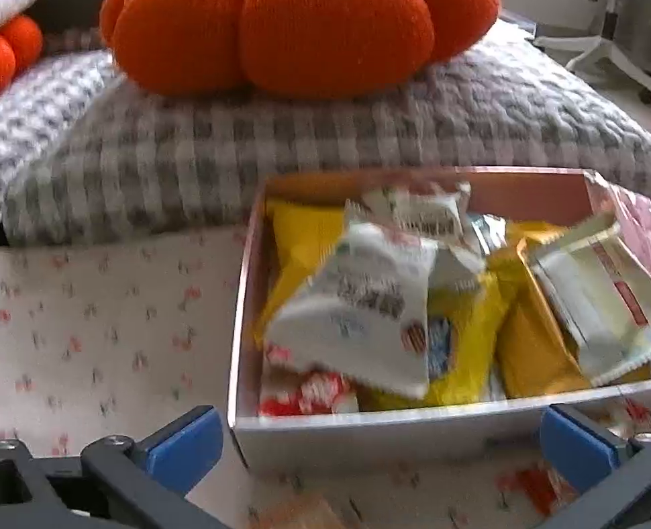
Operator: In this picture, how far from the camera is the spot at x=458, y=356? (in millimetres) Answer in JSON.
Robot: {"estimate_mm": 221}
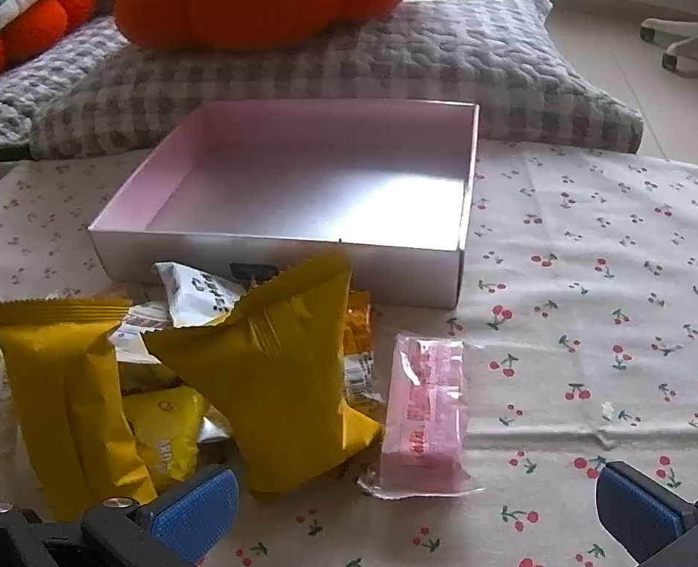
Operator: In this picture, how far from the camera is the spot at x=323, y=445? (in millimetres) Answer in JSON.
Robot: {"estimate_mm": 210}
